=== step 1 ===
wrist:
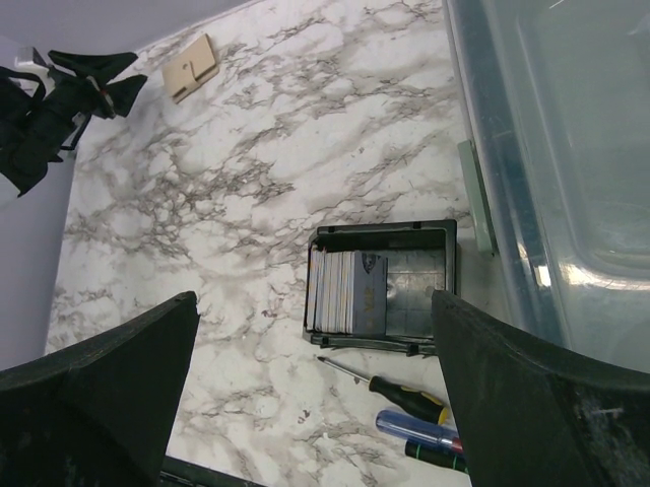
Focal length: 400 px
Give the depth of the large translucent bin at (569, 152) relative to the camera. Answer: 20.8 cm
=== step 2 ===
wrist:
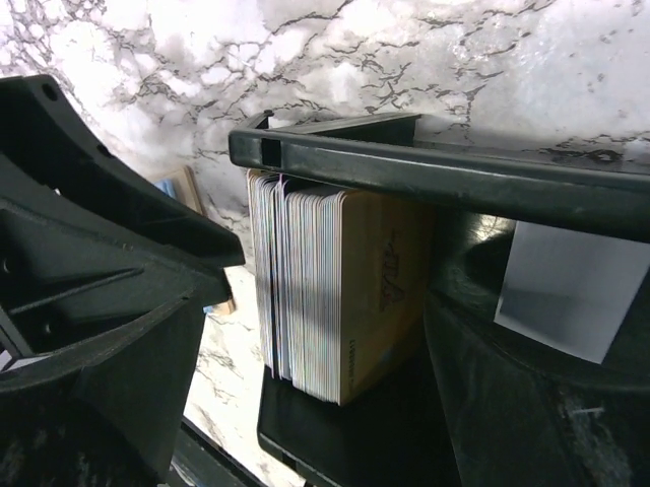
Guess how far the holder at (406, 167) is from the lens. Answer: 8.3 cm
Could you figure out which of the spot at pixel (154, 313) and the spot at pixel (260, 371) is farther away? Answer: the spot at pixel (260, 371)
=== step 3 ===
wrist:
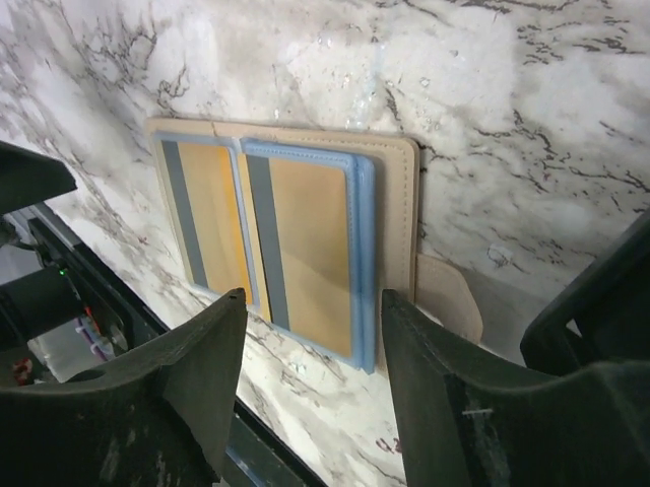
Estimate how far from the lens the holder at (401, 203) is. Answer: 13.5 cm
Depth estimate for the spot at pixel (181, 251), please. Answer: 23.6 cm
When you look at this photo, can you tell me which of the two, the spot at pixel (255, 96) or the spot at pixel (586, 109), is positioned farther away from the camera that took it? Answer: the spot at pixel (255, 96)
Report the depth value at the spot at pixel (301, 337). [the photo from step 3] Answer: 19.1 cm
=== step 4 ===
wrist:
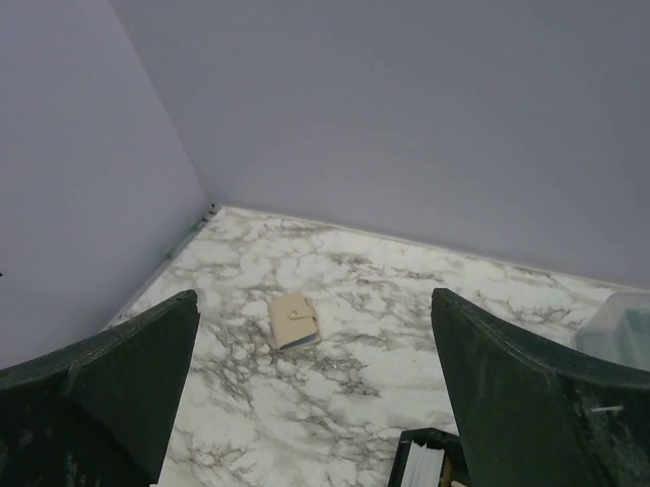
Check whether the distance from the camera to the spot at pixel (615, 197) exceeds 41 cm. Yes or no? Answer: yes
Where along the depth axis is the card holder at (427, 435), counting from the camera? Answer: 50.2 cm
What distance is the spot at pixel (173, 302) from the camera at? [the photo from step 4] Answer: 12.9 cm
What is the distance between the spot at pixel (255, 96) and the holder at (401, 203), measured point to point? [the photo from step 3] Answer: 7.7 cm
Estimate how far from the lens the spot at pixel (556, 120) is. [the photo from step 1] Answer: 21.3 cm
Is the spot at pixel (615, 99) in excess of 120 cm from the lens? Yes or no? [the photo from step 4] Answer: no
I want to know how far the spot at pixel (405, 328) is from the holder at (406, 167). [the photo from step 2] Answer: 10.1 cm
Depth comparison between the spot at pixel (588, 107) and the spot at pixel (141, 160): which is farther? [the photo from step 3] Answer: the spot at pixel (141, 160)
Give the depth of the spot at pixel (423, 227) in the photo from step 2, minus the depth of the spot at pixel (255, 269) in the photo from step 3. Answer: -3.8 cm
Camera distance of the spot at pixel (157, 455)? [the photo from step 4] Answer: 11.3 cm
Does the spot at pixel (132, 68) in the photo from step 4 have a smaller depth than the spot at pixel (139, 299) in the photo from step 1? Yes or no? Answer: no
